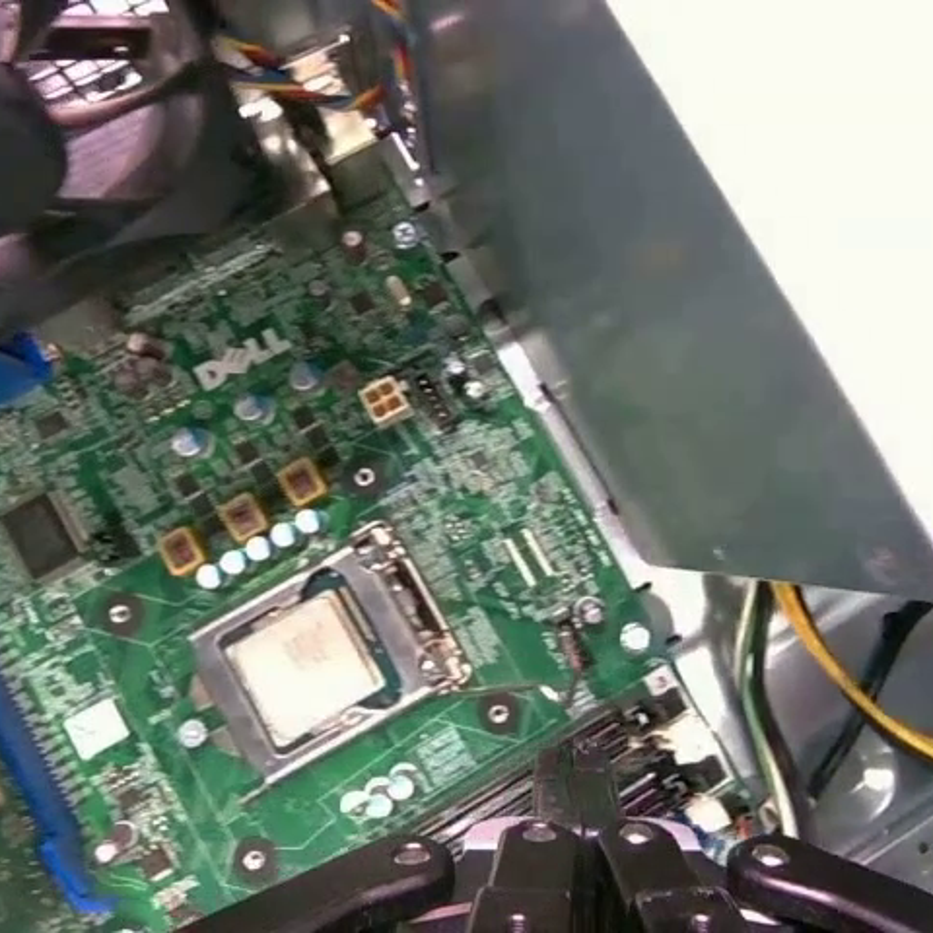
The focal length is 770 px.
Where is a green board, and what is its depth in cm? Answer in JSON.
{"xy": [88, 632], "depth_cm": 20.6}
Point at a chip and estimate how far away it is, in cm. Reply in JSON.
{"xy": [41, 529], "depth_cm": 20.6}
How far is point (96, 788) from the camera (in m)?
0.20
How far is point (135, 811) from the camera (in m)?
0.20
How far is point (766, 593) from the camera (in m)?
0.21
